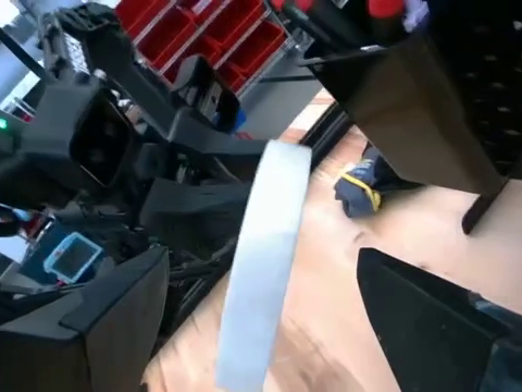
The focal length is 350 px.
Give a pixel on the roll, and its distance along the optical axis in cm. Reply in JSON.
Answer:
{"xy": [261, 239], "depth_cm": 12.1}

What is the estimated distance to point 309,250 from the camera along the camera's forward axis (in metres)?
0.50

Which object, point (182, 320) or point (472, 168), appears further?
point (182, 320)

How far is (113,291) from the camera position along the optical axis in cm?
6.9

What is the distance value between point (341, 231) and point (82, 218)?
1.122ft

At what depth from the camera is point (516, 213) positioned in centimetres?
35.2

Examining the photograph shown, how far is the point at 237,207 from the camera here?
0.18 metres

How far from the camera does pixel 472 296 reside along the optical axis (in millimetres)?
78

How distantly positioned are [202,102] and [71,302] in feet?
0.67

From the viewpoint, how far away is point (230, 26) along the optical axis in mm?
3204

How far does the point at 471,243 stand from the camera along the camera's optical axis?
0.36 meters

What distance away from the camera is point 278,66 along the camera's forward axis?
3.55m

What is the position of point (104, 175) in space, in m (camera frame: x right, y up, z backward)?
(-0.091, 0.012, -0.197)

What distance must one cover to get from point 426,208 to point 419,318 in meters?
0.37

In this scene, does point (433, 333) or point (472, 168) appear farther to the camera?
point (472, 168)

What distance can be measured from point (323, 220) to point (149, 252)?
44.2cm

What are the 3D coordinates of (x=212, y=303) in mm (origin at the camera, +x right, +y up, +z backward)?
(-80, -176, -571)

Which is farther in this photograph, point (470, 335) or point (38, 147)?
point (38, 147)
